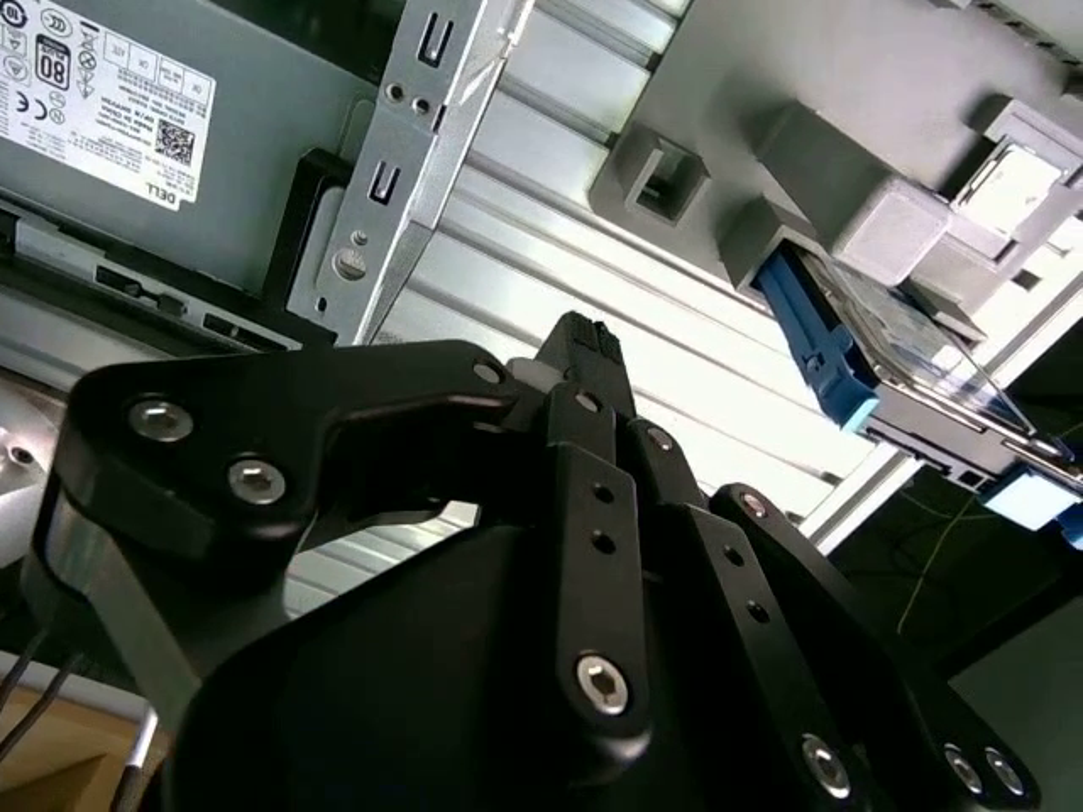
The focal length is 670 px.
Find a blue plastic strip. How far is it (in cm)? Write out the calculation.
Location: (818, 347)
Edges: (792, 354), (843, 327)
Size in the image = √((843 - 792)² + (354 - 327)²) = 58 px
True size ≈ 2.3 cm
Distance = focal length × true size / size in the image = 670 × 2.3 / 58 = 26.6 cm
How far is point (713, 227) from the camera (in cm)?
34.8
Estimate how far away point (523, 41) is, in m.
0.310
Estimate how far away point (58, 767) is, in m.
0.951
